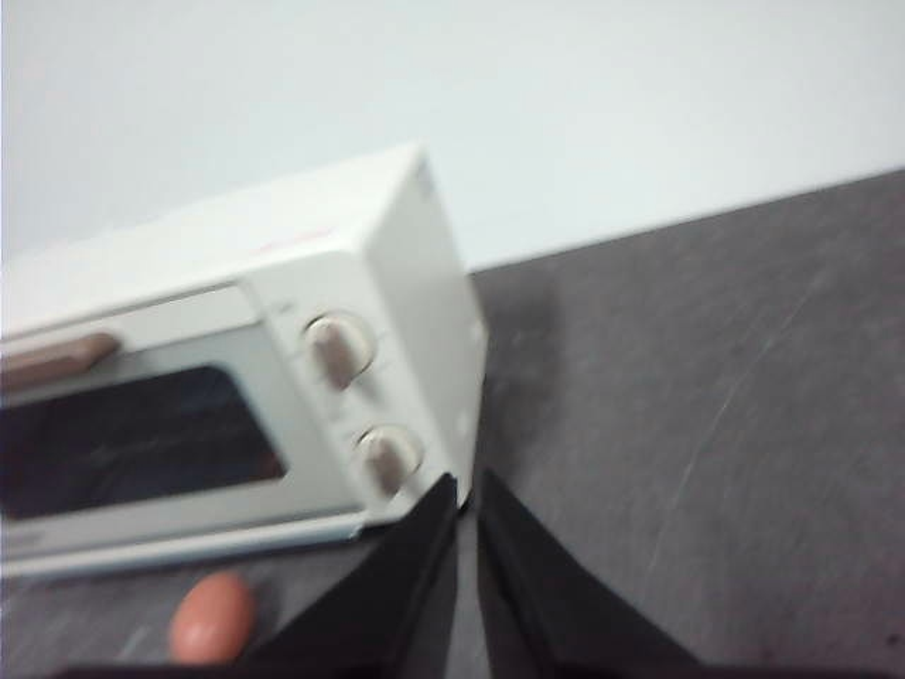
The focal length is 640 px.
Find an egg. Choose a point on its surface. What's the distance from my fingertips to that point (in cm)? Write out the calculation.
Where the fingertips would meet: at (468, 490), depth ~ 12.3 cm
Egg: at (212, 623), depth ~ 35.4 cm
Forward = object depth - fingertip depth = 35.4 - 12.3 = 23.1 cm
Right of the fingertips ~ -13.9 cm
Down from the fingertips ~ 12.8 cm
Straight-line distance = sqrt(forward**2 + right**2 + down**2) = sqrt(23.1**2 + (-13.9)**2 + 12.8**2) = 29.8 cm
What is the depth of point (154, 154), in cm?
72.6
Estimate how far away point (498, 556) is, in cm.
9.0
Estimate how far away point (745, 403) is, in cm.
42.9
